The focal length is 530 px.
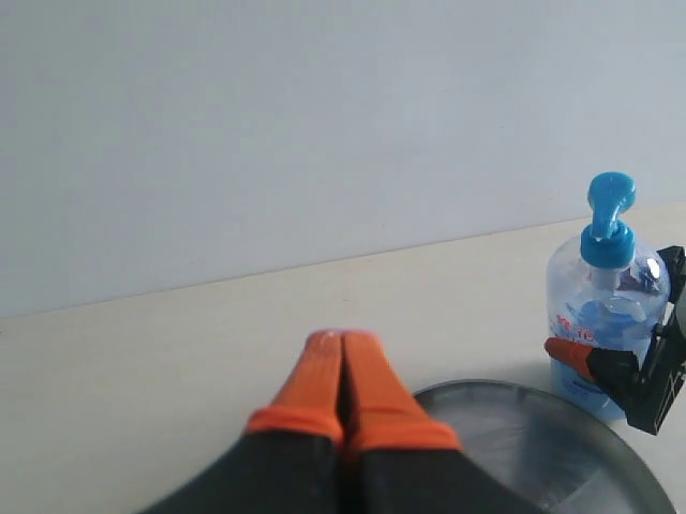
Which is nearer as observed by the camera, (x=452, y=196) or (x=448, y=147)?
(x=448, y=147)

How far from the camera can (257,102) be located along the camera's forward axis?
557 millimetres

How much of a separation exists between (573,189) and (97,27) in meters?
0.62

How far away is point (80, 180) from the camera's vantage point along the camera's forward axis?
0.56 m

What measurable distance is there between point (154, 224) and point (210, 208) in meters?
0.07

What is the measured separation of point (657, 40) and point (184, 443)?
0.69m

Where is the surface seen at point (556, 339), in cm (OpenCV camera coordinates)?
(17.9, 8.9, 44.1)

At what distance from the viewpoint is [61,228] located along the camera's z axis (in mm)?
584

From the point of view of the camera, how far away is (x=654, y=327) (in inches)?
15.52

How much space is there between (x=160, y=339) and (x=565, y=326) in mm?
425

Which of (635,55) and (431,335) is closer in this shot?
(431,335)

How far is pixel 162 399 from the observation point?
532 millimetres

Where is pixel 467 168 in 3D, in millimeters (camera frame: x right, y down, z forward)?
(163, -83, 678)

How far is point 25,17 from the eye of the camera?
1.510 feet

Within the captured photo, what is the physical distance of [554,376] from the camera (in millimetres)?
515

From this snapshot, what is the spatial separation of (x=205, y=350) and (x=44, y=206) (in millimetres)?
229

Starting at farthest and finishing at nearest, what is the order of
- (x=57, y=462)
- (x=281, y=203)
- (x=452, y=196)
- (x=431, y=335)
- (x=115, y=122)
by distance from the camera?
(x=452, y=196), (x=281, y=203), (x=431, y=335), (x=115, y=122), (x=57, y=462)

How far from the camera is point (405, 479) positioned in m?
0.07

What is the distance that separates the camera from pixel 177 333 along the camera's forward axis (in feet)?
2.00

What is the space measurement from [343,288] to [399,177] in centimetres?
15.7

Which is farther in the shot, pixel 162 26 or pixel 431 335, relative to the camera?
pixel 431 335

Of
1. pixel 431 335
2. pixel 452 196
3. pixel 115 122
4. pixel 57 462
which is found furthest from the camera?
pixel 452 196

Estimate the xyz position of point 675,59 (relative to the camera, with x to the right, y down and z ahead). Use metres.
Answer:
(0.415, -0.216, 0.661)
